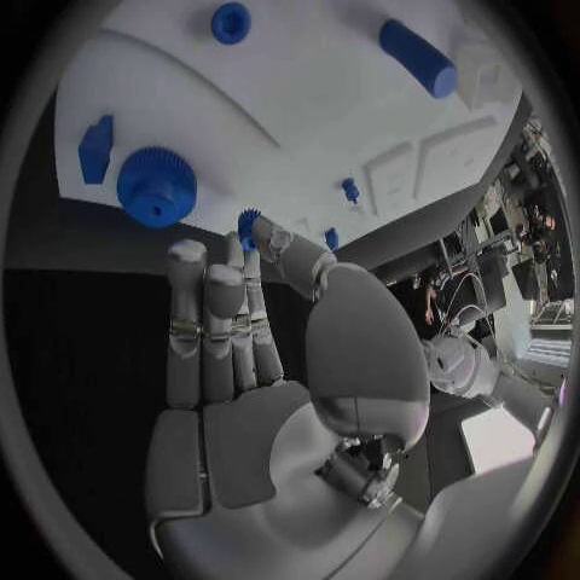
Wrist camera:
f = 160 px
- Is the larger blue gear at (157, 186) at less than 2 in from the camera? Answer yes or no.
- No.
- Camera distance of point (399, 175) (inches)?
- 5.3 in.
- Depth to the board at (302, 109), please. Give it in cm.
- 7.1 cm.
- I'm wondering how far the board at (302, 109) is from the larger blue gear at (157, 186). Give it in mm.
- 95 mm.
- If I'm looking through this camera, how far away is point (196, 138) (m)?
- 0.075 m.
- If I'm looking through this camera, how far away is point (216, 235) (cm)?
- 18.3 cm.
